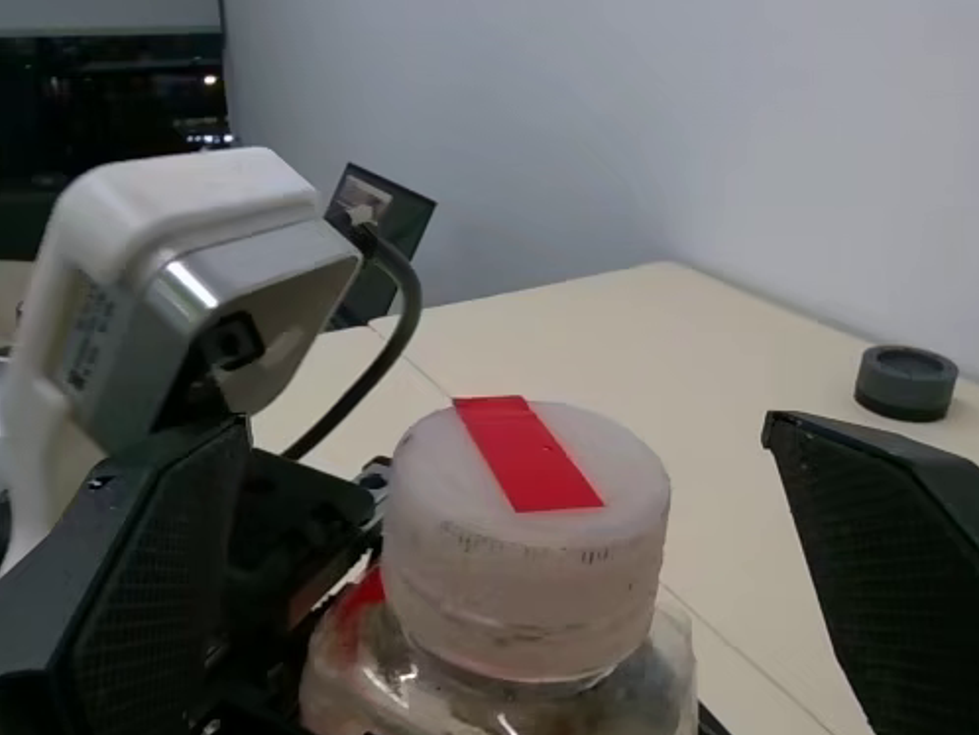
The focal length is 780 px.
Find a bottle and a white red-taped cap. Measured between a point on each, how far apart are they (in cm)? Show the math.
Bottle: at (504, 647), depth ~ 9.2 cm
White red-taped cap: at (539, 594), depth ~ 8.8 cm
Offset across the image ~ 0.9 cm
Depth offset = 9.2 - 8.8 = 0.4 cm
Distance = sqrt(offset across the image**2 + depth offset**2) = sqrt(0.9**2 + 0.4**2) = 1.0 cm
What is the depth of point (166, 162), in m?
0.113
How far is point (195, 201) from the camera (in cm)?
11.0
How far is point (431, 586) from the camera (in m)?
0.094
